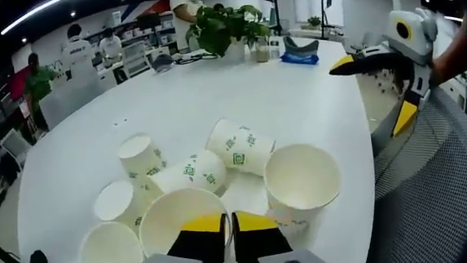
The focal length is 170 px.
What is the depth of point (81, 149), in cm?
37.3
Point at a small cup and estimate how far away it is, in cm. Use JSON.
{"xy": [179, 207], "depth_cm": 13.4}
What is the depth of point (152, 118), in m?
0.44
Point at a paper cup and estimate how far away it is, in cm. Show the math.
Position in the image: (244, 151)
Opposite edges: (231, 168), (247, 128)
Apparent size = sqrt((247 - 231)^2 + (168 - 128)^2) = 43 px
Physical size ≈ 5.8 cm
Depth = focal length * physical size / apparent size = 170 * 5.8 / 43 = 22.9 cm
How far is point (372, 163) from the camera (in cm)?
20.8
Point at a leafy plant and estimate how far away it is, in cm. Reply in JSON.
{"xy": [216, 28], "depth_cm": 61.9}
